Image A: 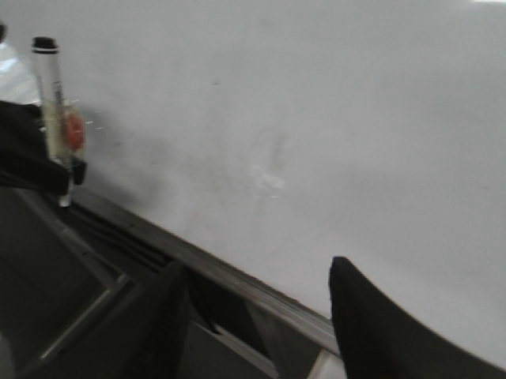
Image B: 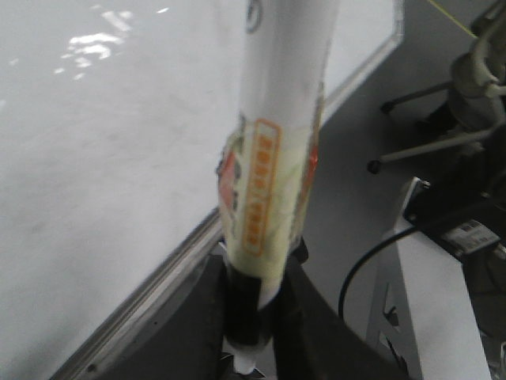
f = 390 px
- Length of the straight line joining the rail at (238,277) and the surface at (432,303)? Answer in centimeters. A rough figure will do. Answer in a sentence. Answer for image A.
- In the real scene, the rail at (238,277) and the surface at (432,303) are separated by 15 cm, point to point.
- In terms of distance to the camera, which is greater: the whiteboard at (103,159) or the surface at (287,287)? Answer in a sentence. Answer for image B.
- Out of the whiteboard at (103,159) and the surface at (287,287), the one further from the camera is the whiteboard at (103,159).
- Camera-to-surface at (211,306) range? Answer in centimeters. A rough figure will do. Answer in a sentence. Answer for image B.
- The distance from the camera to the surface at (211,306) comes out to 8 cm.
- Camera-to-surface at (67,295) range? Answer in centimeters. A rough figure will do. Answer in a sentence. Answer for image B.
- The surface at (67,295) has a depth from the camera of 17 cm.
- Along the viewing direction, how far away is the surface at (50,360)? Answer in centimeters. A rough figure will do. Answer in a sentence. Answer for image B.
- Measured from the camera, the surface at (50,360) is 17 cm away.
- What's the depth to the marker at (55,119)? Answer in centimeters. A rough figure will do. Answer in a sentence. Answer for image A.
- The marker at (55,119) is at a depth of 27 cm.
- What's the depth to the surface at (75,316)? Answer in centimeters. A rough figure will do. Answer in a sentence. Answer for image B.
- The distance between the lens and the surface at (75,316) is 18 cm.
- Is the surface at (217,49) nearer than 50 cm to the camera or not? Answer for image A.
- yes
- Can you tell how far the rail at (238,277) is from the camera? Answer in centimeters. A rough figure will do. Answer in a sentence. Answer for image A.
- The photo places the rail at (238,277) at a depth of 32 cm.
